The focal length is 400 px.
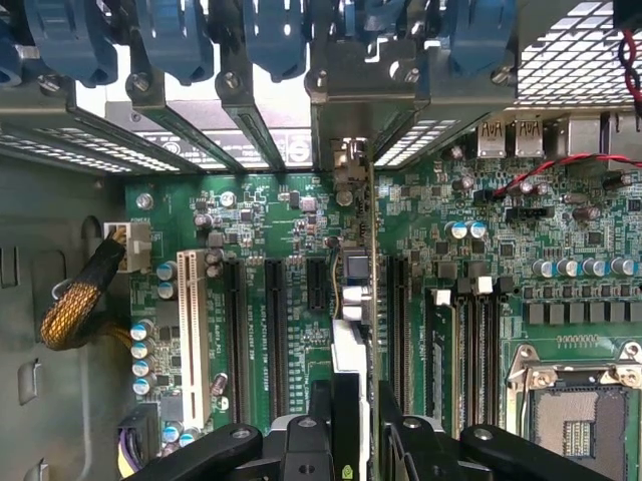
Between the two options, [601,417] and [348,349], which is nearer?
[348,349]

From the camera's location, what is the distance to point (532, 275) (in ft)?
0.67

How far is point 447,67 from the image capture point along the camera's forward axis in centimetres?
8.8

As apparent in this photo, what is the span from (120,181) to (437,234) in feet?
0.53

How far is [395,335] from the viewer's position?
20.1 cm

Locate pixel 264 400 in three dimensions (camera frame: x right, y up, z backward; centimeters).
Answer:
(-2.9, -8.1, -20.4)

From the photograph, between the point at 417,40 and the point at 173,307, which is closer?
the point at 417,40

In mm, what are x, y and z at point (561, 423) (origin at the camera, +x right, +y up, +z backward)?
(126, -94, -205)

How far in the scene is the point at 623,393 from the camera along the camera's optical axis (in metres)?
0.20

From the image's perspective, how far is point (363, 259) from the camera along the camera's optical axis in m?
0.14

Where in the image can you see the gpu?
[370, 252]

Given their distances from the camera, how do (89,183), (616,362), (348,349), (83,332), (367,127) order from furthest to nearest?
(616,362)
(89,183)
(83,332)
(348,349)
(367,127)

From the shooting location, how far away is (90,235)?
7.12 inches

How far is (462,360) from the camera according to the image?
0.663 ft

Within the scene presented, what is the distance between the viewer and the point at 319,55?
0.288 feet

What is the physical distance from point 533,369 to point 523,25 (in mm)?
171

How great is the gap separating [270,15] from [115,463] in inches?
8.36

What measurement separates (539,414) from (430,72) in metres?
0.19
